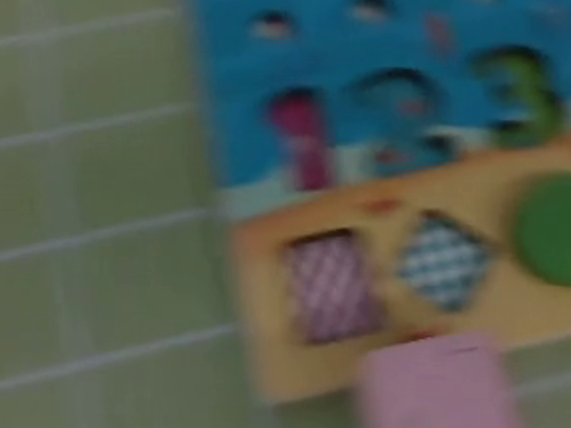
The board at (220, 36) is at a depth of 420 millimetres.
The distance between the lens and pixel (212, 170) is 393 millimetres.
The camera sees pixel (350, 373) at a depth of 347 millimetres.
The camera is separated from pixel (550, 310) by 357 millimetres.
Pixel (477, 97) is at a depth of 402 millimetres.
